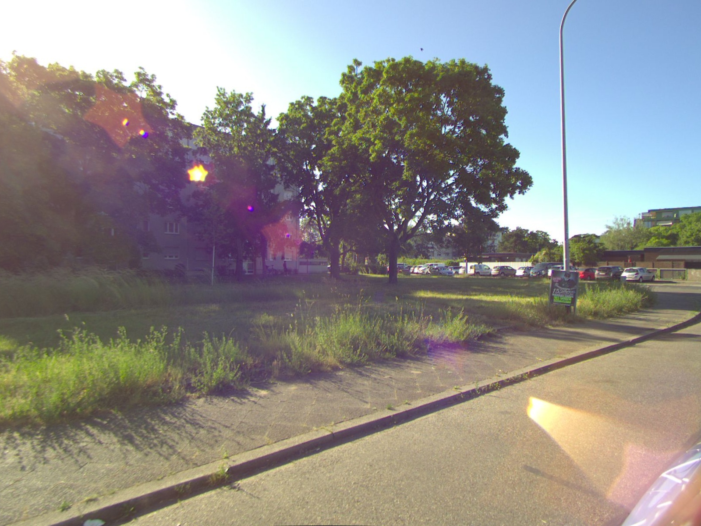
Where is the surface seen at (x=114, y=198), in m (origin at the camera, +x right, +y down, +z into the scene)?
(-12.89, -3.35, 22.99)

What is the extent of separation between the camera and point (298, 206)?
3668 centimetres

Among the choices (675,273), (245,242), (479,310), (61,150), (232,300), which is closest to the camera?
(479,310)

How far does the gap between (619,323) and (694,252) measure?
48.8 metres

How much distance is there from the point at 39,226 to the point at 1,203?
2.08 metres

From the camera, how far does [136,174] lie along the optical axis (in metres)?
28.1

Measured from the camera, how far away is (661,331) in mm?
10496

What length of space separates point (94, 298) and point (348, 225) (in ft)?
59.0

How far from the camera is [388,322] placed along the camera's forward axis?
844 cm

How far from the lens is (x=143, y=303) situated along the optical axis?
12084mm

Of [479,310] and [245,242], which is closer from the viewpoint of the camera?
[479,310]

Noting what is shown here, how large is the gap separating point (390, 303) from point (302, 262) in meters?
58.6

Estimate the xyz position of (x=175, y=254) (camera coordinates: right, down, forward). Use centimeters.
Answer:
(-1910, -90, 4647)

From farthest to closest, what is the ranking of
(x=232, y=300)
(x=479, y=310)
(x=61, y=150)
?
(x=61, y=150), (x=232, y=300), (x=479, y=310)

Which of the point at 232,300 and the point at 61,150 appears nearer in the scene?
the point at 232,300

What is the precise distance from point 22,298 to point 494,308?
481 inches

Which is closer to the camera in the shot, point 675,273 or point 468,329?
point 468,329

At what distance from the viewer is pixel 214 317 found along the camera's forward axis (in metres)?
9.62

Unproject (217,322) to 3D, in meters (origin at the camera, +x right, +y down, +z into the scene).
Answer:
(-2.76, 1.20, 8.91)

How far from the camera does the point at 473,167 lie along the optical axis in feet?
95.4

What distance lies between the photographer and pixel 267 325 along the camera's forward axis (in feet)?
27.2

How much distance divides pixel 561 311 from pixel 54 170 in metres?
24.2

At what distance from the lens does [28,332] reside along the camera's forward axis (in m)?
7.40
